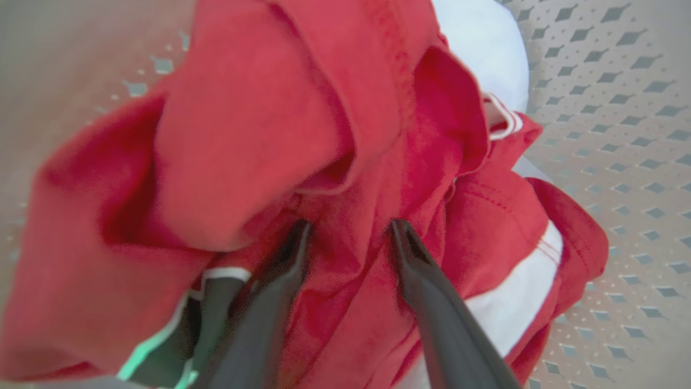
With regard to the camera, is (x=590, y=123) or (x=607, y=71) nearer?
(x=607, y=71)

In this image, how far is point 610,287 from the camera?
0.130 metres

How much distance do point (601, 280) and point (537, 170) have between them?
72 mm

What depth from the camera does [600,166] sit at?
136 mm

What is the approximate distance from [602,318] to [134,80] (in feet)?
0.772

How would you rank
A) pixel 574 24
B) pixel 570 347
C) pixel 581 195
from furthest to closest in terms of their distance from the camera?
pixel 581 195
pixel 570 347
pixel 574 24

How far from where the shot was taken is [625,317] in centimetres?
11.9

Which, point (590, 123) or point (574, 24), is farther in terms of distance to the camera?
point (590, 123)

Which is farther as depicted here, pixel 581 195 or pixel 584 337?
pixel 581 195

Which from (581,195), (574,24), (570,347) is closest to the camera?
(574,24)

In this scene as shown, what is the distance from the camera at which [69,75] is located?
0.255 feet

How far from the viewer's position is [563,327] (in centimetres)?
13.7

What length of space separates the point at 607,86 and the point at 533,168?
0.064 meters

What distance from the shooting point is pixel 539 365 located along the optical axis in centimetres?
13.2

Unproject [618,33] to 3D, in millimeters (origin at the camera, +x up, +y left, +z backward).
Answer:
(69, -108, -97)

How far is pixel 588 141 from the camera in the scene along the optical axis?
0.442 feet

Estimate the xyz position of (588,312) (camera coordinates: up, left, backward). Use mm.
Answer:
(-56, -127, -133)

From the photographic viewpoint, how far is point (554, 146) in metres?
0.153

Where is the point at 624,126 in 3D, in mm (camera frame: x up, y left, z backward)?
(37, -130, -117)

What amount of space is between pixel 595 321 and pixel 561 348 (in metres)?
0.022

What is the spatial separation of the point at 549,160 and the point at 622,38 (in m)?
0.075

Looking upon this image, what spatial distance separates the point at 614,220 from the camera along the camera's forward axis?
0.136 meters

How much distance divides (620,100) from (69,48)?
0.209 meters
